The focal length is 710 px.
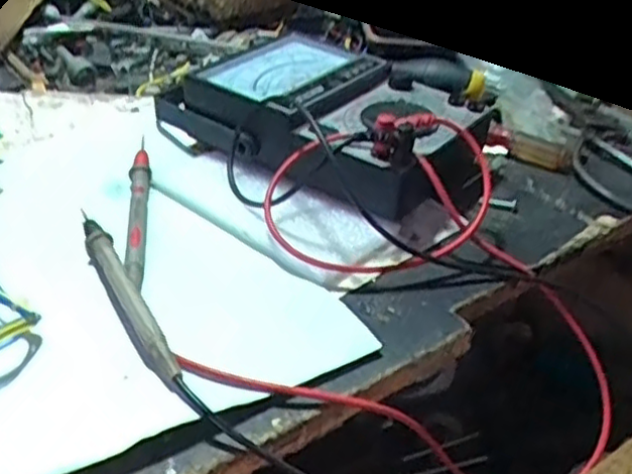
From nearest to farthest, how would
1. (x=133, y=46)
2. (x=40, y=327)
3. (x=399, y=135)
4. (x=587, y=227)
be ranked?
(x=40, y=327)
(x=399, y=135)
(x=587, y=227)
(x=133, y=46)

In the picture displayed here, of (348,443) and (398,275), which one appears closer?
(398,275)

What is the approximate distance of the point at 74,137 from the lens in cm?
45.4

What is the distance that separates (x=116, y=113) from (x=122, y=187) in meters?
0.084

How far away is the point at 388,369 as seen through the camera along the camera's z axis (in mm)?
320

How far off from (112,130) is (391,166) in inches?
7.62

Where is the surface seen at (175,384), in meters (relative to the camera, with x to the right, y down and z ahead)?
(-0.057, 0.060, 0.290)

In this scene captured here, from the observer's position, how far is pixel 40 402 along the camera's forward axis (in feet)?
0.948

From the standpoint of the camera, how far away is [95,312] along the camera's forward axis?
335 mm

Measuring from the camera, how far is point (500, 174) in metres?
0.453

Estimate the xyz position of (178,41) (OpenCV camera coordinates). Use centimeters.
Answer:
(-10.9, -15.5, 56.4)

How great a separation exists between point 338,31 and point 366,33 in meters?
0.038

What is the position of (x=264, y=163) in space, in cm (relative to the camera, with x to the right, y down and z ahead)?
(-3.0, -4.2, 41.4)

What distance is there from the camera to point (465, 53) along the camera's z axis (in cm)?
53.8

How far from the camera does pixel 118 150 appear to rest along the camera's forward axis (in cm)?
44.0

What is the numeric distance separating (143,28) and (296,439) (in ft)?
1.304

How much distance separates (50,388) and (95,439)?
0.038 meters

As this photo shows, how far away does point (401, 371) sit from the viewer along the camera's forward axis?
12.75 inches

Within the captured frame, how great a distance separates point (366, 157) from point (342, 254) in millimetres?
53

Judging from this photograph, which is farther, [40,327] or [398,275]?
[398,275]

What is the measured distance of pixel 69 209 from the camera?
0.392 meters

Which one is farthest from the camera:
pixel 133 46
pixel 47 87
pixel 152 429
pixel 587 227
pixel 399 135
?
pixel 133 46

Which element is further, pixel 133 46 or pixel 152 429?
pixel 133 46
